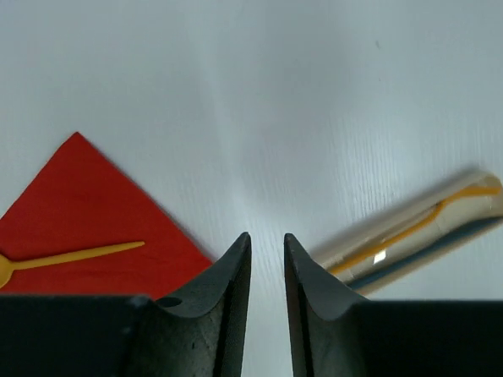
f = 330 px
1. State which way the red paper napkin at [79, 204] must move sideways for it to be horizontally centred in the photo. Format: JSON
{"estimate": "right"}
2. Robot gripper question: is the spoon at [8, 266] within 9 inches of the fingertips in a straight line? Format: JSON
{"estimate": false}
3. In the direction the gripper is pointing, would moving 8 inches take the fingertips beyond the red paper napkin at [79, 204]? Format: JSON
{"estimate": true}
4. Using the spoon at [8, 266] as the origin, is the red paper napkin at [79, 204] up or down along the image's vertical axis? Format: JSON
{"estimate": "up"}
